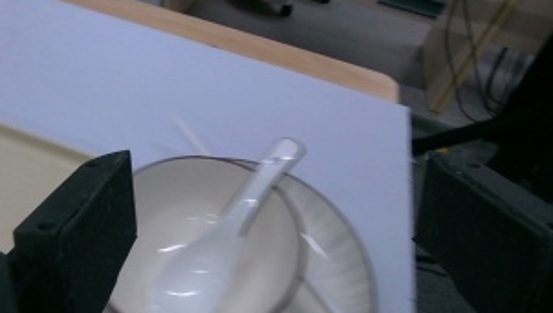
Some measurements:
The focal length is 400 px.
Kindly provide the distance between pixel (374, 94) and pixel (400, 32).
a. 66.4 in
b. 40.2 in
a
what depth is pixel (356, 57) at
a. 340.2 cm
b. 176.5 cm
b
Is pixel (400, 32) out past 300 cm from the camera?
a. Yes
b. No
b
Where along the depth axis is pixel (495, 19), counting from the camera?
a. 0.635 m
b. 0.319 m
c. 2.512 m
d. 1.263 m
d
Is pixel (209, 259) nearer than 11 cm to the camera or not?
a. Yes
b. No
b
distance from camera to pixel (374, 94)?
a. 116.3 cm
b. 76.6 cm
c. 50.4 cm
c
